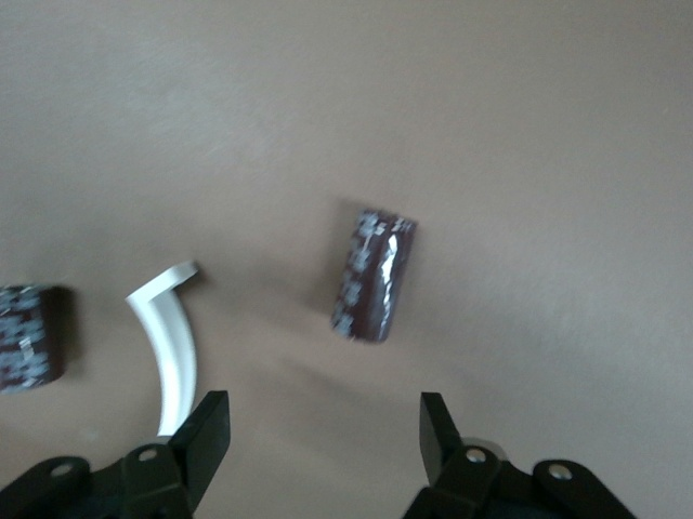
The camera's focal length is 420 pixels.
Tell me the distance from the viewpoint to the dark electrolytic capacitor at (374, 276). Approx. 7.7 inches
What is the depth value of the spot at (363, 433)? Approx. 9.3 inches
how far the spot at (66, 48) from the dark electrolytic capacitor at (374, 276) Approx. 7.1 inches
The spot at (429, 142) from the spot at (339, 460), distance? Approx. 7.1 inches
